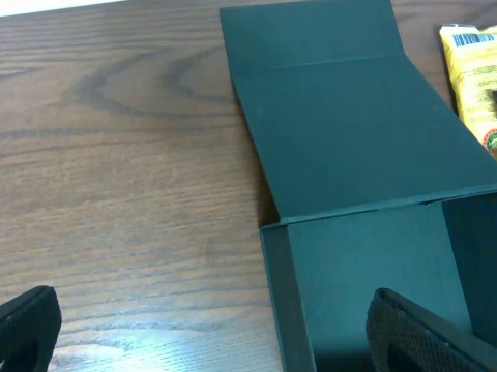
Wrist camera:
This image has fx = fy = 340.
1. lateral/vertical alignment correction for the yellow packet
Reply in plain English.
You'd go 30.0 centimeters right and 4.2 centimeters up.
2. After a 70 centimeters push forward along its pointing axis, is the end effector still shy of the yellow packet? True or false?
false
